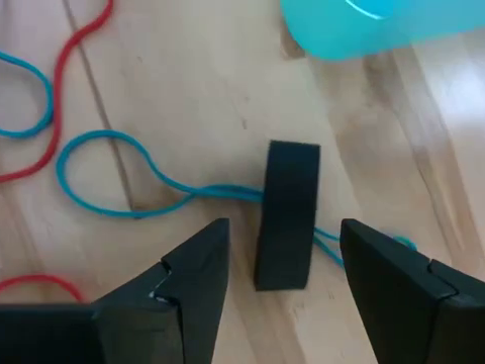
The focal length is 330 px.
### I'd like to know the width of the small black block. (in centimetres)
2.0 centimeters

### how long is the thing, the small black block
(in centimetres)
5.5 centimeters

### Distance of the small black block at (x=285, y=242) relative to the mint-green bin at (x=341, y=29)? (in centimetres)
7.8 centimeters

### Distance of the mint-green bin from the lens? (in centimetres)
11.4 centimeters

